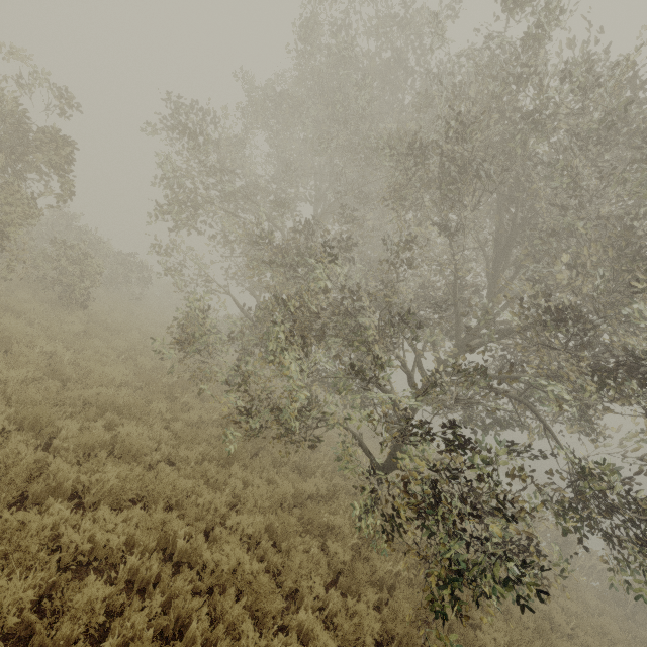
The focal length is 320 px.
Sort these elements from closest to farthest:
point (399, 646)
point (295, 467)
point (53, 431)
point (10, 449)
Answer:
point (10, 449) → point (399, 646) → point (53, 431) → point (295, 467)

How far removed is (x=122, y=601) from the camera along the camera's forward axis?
156 inches

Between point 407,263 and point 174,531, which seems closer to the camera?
point 174,531

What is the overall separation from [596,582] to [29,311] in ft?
89.1

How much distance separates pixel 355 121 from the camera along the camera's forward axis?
34.8ft

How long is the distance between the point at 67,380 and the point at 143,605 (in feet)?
20.3

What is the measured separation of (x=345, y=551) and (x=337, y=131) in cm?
1223

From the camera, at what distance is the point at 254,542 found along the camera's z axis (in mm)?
6168

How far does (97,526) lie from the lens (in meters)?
4.46

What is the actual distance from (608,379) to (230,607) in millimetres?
6505

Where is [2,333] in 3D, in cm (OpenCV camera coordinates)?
(-802, 24, 809)

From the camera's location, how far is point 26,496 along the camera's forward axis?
15.7 feet

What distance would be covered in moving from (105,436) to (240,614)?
13.6ft

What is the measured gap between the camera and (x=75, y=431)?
6.04 m

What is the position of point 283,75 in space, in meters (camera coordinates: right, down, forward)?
(-1.79, -11.12, 14.49)

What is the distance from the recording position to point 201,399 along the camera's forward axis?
1152 centimetres

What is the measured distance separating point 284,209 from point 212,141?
323 cm

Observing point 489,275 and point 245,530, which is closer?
point 245,530

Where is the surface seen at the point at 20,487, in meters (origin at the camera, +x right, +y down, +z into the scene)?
(-4.23, 2.30, 4.52)

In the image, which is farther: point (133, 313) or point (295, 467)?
point (133, 313)

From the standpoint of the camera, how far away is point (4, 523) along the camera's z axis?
388cm

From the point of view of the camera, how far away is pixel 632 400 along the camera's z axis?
17.9ft

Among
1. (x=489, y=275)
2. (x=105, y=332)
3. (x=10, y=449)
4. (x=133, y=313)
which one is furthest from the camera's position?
(x=133, y=313)
